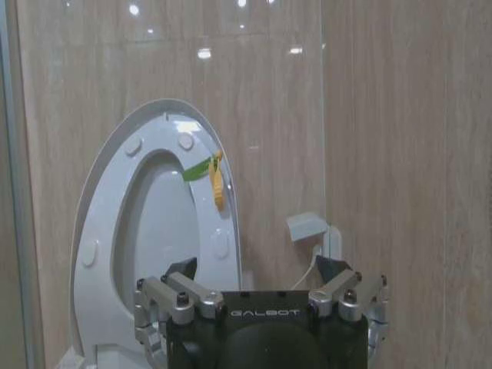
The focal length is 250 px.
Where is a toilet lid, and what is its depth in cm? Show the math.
Pixel: (166, 221)
Endpoints: (73, 230), (236, 218)
Span in pixels = √((236 - 73)² + (230 - 218)²) = 163 px
Actual span ≈ 38.0 cm
Distance from the camera = focal length × actual span / span in pixels = 250 × 38.0 / 163 = 58.3 cm
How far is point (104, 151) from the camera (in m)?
0.62
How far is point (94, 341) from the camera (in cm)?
54.3
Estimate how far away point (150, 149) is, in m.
0.62
